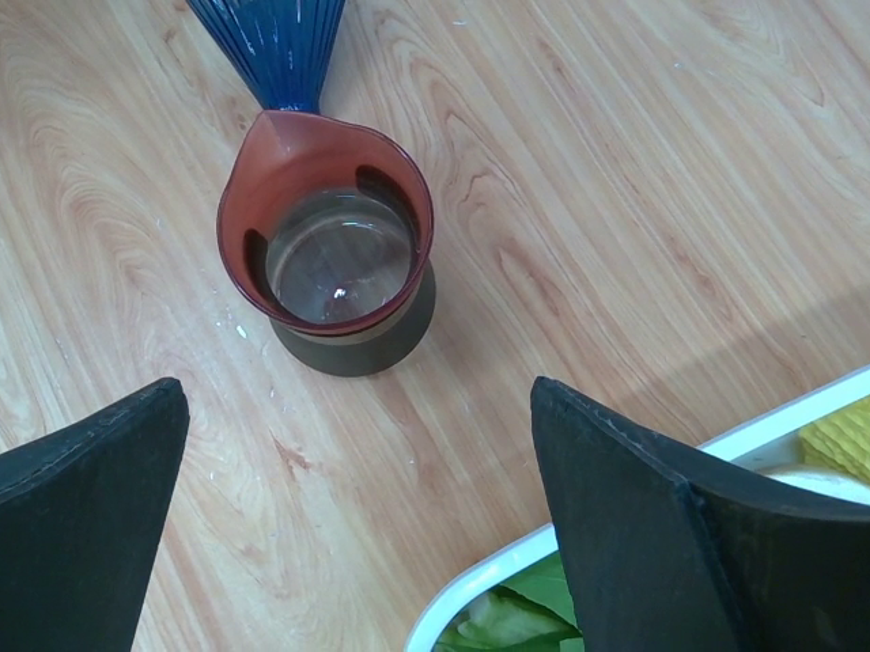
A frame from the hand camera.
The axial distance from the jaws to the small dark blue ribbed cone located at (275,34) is 21.5 cm.
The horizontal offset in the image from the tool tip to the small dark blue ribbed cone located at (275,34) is 3.7 cm left.
